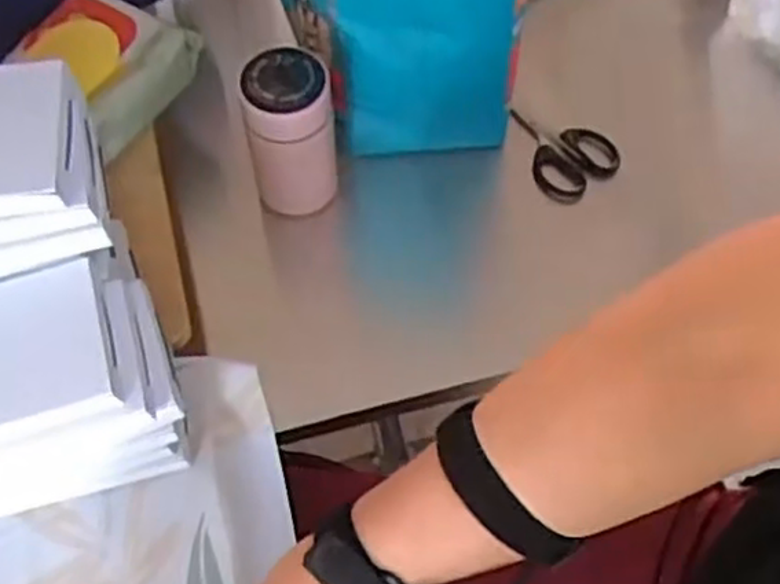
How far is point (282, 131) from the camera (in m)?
0.662
